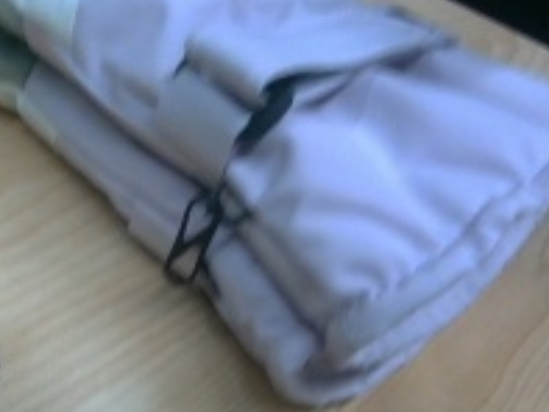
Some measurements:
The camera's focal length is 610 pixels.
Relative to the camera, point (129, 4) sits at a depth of 16.3 centimeters.
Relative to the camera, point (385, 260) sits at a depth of 12.4 centimeters.
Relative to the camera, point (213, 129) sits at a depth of 14.0 centimeters.
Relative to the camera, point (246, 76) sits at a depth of 13.5 centimeters.
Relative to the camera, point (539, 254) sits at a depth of 23.7 centimeters.
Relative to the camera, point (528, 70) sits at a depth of 38.7 centimeters.
